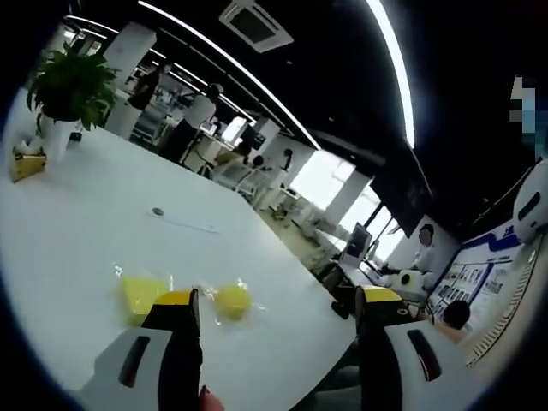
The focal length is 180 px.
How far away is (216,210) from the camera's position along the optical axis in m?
0.805

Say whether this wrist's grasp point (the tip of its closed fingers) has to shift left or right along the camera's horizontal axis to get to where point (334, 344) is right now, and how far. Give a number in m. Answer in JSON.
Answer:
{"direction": "right", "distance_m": 0.178}

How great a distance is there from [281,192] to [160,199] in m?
4.583

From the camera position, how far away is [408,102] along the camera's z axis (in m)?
1.357

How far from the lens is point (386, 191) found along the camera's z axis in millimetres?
803

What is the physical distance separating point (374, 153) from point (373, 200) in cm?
136.2

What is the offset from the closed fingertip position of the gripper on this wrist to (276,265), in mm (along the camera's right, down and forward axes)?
(1, 193, 583)

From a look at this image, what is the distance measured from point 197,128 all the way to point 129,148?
205.6 centimetres

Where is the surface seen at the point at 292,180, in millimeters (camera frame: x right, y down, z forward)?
(490, -832, 5897)

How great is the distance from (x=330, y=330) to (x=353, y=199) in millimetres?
4847

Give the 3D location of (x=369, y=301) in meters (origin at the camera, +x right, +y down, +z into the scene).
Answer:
(0.051, 0.053, 0.081)

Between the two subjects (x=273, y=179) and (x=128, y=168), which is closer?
(x=128, y=168)

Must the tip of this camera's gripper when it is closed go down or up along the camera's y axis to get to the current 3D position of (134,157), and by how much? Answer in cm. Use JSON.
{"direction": "up", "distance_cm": 27.1}

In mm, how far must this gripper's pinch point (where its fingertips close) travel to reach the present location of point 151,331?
91

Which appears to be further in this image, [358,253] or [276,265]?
[358,253]

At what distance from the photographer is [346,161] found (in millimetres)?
5290

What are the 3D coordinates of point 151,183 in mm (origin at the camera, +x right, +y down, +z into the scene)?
(-489, -86, 580)

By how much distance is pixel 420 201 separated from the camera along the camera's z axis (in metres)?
0.905

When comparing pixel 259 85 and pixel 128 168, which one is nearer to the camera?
pixel 128 168

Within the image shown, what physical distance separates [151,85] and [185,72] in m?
3.960

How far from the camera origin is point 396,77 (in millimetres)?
1154

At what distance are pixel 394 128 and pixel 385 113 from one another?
352 mm

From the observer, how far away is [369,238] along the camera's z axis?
105.6 cm

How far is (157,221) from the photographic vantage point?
43.7 cm

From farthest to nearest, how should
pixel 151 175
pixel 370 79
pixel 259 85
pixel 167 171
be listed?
pixel 259 85
pixel 370 79
pixel 167 171
pixel 151 175

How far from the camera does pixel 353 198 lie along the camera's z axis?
16.013ft

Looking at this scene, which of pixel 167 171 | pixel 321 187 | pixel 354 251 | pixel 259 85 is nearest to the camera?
pixel 167 171
